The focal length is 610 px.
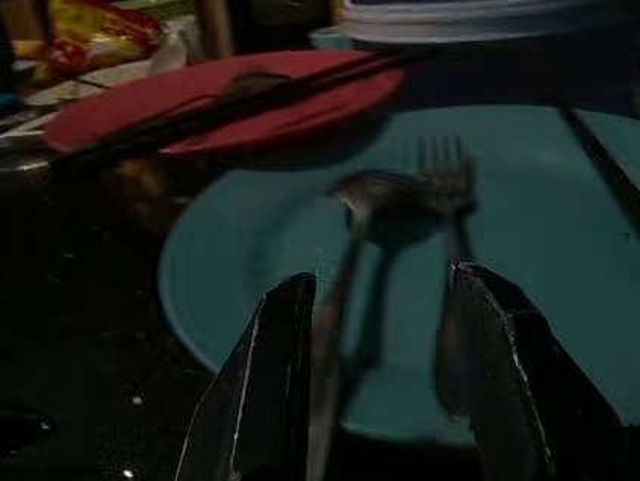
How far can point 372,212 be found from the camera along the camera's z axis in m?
0.24

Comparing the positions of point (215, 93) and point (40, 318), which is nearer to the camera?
point (40, 318)

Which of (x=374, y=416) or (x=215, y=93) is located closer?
(x=374, y=416)

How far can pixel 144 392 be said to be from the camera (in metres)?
0.25

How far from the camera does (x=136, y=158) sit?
0.28 m

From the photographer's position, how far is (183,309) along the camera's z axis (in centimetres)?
19.8

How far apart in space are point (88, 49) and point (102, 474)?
0.64 meters

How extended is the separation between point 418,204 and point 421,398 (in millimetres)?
117

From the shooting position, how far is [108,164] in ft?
0.88

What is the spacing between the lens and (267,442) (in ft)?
0.23

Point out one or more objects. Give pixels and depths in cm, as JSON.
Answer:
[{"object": "spoon", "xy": [354, 224], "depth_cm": 23.7}]

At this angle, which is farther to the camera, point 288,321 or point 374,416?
point 374,416

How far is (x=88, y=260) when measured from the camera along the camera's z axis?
33.3cm

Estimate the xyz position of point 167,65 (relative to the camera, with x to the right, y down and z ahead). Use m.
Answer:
(-0.171, -0.196, 0.680)

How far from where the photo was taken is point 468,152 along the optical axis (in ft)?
0.94

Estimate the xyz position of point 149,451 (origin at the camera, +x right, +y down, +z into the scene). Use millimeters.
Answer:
(-59, 73, 219)

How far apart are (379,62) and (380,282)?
22.5cm

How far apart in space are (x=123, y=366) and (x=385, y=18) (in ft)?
1.00
